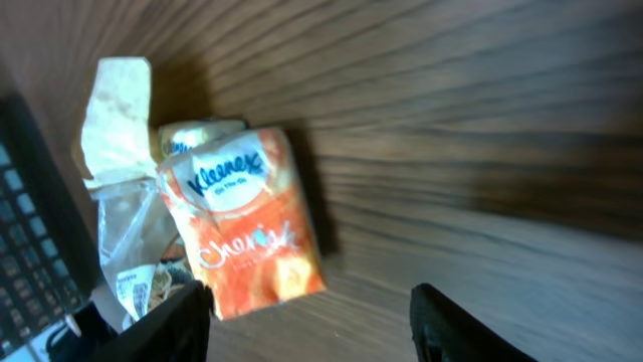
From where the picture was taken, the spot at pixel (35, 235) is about 18.4 in away.
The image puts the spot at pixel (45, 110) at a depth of 15.9 in.
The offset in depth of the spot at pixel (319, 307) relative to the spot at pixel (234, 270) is 1.9 in.
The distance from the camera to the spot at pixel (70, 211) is 19.9 in.
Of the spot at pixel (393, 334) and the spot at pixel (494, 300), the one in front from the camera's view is the spot at pixel (494, 300).
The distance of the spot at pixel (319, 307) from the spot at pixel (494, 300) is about 3.8 in.
